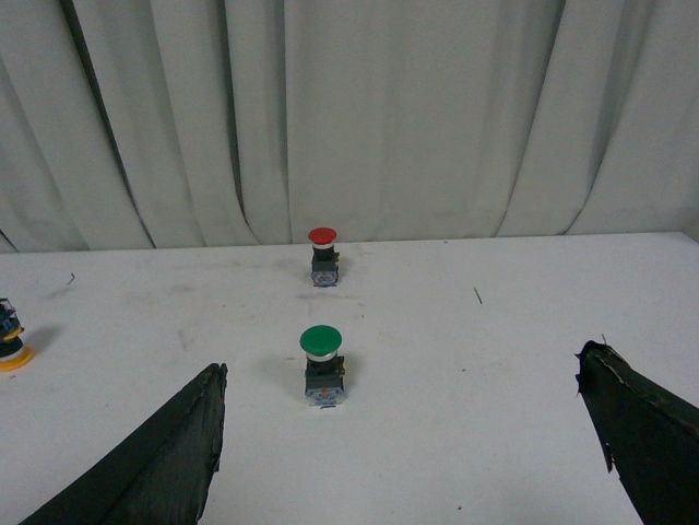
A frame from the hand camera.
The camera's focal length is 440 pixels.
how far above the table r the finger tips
26.4 centimeters

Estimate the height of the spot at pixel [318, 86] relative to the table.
24.9 centimeters

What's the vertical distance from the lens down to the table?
33.5 centimeters

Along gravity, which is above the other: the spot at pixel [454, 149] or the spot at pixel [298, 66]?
The spot at pixel [298, 66]

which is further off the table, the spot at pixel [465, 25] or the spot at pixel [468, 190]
The spot at pixel [465, 25]

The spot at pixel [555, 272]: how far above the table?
0.0 centimeters

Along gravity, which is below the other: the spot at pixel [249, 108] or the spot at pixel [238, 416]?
The spot at pixel [238, 416]

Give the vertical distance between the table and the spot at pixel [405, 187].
10.0 centimeters

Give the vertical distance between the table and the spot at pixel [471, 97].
22.9 centimeters

